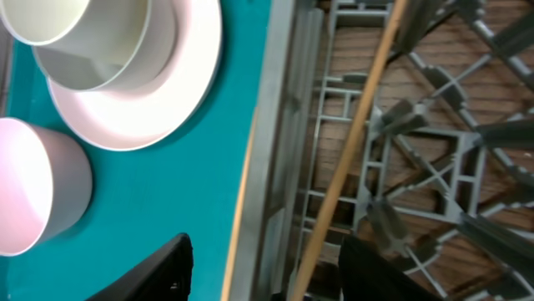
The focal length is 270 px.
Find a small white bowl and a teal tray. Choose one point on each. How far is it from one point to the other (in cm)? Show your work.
Small white bowl: at (39, 143), depth ≈ 22.1 cm
Teal tray: at (168, 184), depth ≈ 24.1 cm
Gap in the image plane ≈ 10.6 cm
Depth gap = 24.1 − 22.1 = 2.0 cm
Distance = √(gap in the image plane² + depth gap²) = √(10.6² + 2.0²) = 10.8 cm
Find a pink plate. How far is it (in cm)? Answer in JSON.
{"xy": [121, 120], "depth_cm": 24.8}
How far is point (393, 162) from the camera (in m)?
0.186
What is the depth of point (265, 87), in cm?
11.0
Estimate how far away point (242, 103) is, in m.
0.220
